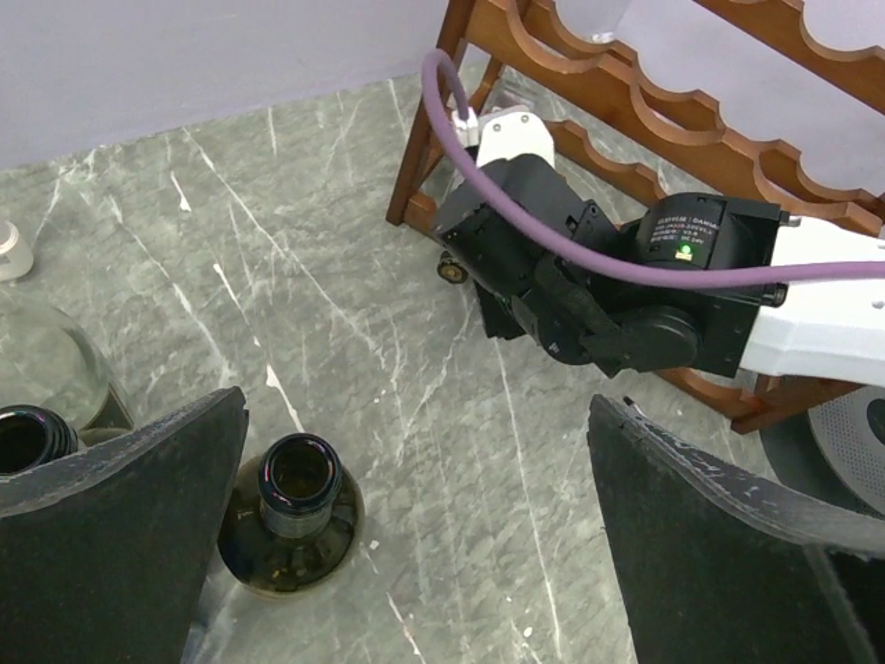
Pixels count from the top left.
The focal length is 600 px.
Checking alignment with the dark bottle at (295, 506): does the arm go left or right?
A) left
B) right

A

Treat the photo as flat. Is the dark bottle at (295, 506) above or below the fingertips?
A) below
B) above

A

